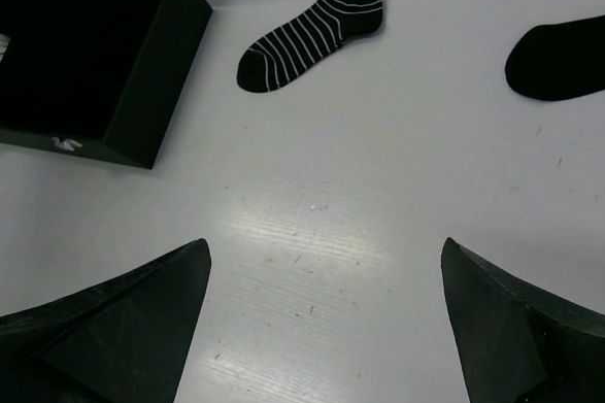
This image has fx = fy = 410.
What lateral correction lines the TCP up with the sock @ (346, 12), in millimeters?
Right 12mm
The sock @ (346, 12) — depth, in millimeters?
482mm
